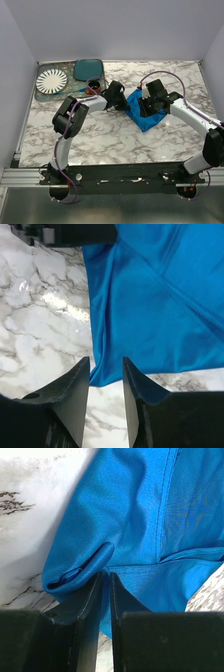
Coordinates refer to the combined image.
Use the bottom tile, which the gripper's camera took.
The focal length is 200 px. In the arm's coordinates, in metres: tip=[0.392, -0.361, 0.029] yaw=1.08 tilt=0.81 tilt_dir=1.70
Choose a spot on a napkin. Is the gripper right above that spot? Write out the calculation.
Napkin: pixel (153, 503)
Spot straight below the gripper: (102, 575)
Offset right in the image ≈ 0.059 m
Offset up in the image ≈ 0.045 m
Image right, in the arm's axes = (cos(yaw), sin(yaw)) = (cos(1.08), sin(1.08)) = (0.471, 0.882)
Image up, in the arm's axes = (-sin(yaw), cos(yaw)) = (-0.882, 0.471)
Move = offset right × image right + offset up × image up = 0.059 × (0.471, 0.882) + 0.045 × (-0.882, 0.471) = (-0.012, 0.073) m
Goal = tip + move = (0.392, -0.361) + (-0.012, 0.073) = (0.380, -0.288) m
Length of the move = √((-0.012)² + 0.073²) = 0.074 m
Lined up (within 0.02 m)? 0.074 ≥ 0.02, so no
